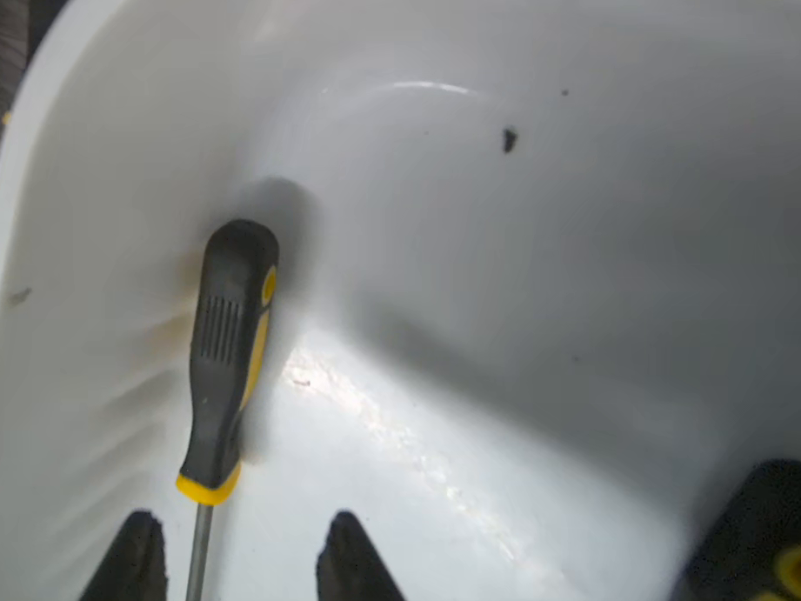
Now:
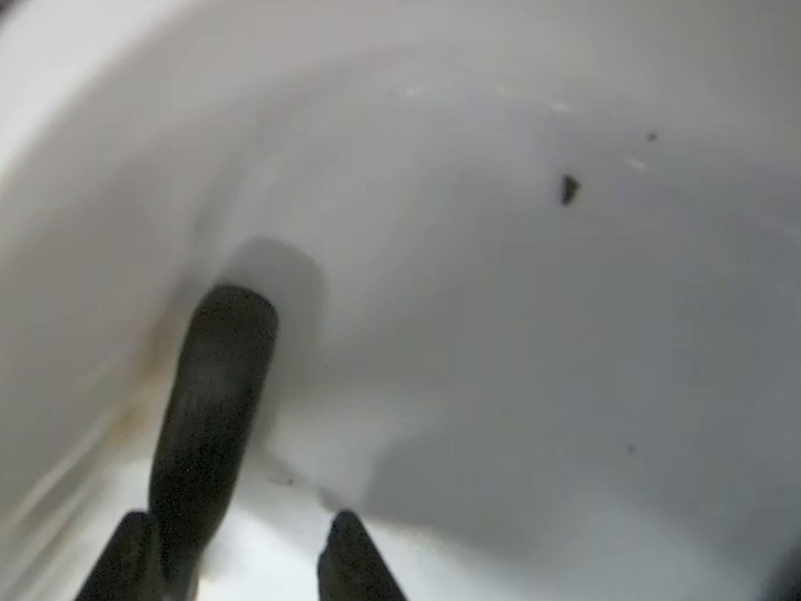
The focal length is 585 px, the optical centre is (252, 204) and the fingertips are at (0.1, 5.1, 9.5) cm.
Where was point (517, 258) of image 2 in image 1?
[473, 194]
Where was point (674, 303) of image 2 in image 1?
[602, 229]
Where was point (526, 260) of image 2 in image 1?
[481, 196]
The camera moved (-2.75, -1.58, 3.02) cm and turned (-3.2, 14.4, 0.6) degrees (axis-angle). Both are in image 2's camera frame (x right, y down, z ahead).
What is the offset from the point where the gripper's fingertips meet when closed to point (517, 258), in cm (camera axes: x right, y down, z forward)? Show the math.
In image 1: (473, 194)
Lens distortion: small
Without the rotation = (473, 194) rotated by (3.2, -14.4, -0.6) degrees = (317, 161)
Disparity in x = 317 - 517 = -200 px
Pixels from centre = 317 - 252 = 65 px
Depth = (focal length · move right - pixels from centre · move ahead) / disparity = (585 · (-2.75) - 65 · 3.02) / (-200) = (-1608.75 - 196.3) / (-200) = -1805.05 / (-200) = 9.0 cm
Right of the camera = (x - centre x) · depth / focal length = (517 - 252) · 9.0 / 585 = 4.1 cm
Down from the camera = (y - centre y) · depth / focal length = (258 - 204) · 9.0 / 585 = 0.8 cm
Offset = (right, down, depth) - fingertips = (4.1, 0.8, 9.0) - (0.1, 5.1, 9.5) = (4.0, -4.3, -0.5) cm
Would closing now pinch that exact spot? no
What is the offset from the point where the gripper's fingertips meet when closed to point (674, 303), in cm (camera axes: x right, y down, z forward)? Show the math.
In image 1: (602, 229)
Lens distortion: small
Without the rotation = (602, 229) rotated by (3.2, -14.4, -0.6) degrees = (425, 193)
Disparity in x = 425 - 674 = -249 px
Pixels from centre = 425 - 252 = 173 px
Depth = (focal length · move right - pixels from centre · move ahead) / disparity = (585 · (-2.75) - 173 · 3.02) / (-249) = (-1608.75 - 522.46) / (-249) = -2131.21 / (-249) = 8.6 cm
Right of the camera ≈ 6.2 cm
Down from the camera ≈ 1.3 cm
Offset = (right, down, depth) - fingertips = (6.2, 1.3, 8.6) - (0.1, 5.1, 9.5) = (6.1, -3.8, -0.9) cm
Would closing now pinch that exact spot? no
